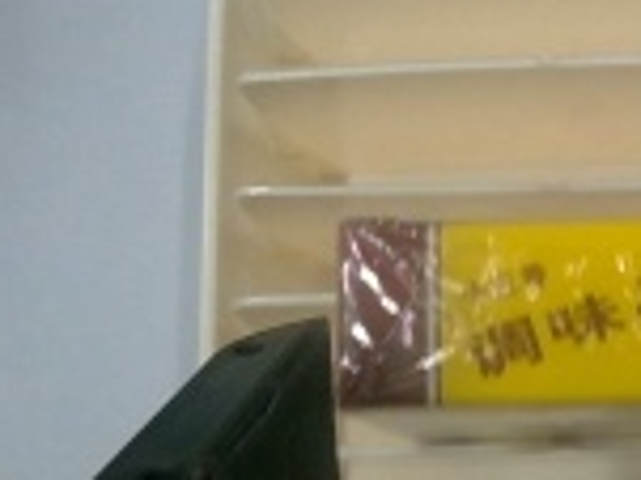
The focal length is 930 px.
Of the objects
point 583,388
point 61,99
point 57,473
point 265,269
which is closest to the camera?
point 583,388

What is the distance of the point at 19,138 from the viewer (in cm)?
27.9

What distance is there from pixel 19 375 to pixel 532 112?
0.151 meters

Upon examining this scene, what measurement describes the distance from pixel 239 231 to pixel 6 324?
0.091 metres

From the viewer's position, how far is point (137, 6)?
283mm

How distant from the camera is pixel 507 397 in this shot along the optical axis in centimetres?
10.4

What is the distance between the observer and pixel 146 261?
0.261m

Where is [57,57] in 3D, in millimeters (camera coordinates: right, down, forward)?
(-69, -49, 283)

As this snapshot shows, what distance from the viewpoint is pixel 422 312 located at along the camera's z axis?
4.29 inches

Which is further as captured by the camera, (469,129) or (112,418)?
(112,418)

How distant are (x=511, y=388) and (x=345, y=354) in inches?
0.79

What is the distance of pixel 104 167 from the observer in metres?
0.271

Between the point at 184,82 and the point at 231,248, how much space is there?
0.086 metres

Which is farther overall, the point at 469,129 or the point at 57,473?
the point at 57,473

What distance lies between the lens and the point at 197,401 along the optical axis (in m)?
0.082

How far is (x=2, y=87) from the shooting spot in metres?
0.284

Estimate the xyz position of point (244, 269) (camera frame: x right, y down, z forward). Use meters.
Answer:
(-0.015, 0.007, 0.203)

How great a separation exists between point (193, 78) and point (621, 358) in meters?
0.193

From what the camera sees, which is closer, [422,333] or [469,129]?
[422,333]

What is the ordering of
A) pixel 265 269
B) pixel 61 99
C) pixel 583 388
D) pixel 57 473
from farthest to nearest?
1. pixel 61 99
2. pixel 57 473
3. pixel 265 269
4. pixel 583 388

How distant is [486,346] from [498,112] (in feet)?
0.312

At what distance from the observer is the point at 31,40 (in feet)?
0.940

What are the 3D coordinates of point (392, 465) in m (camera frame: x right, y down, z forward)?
(0.018, 0.056, 0.229)
